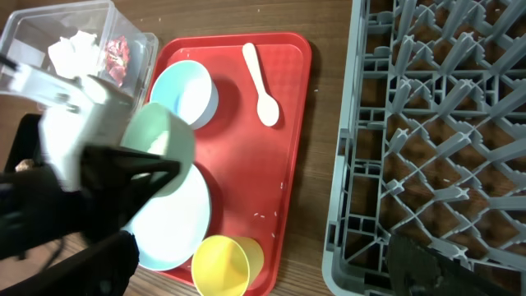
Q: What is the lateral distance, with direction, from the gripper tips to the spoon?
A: right: 0.9cm
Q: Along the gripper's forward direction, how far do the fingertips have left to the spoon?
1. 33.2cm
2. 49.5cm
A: 1
